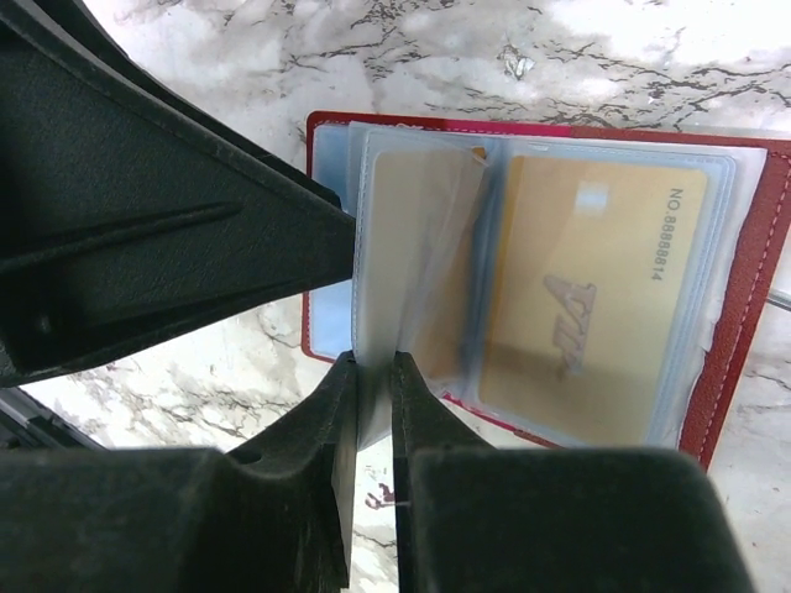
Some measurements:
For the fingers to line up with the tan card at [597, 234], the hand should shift 6.2 cm right.
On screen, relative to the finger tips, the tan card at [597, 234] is higher.
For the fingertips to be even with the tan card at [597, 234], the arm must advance 2.1 cm.
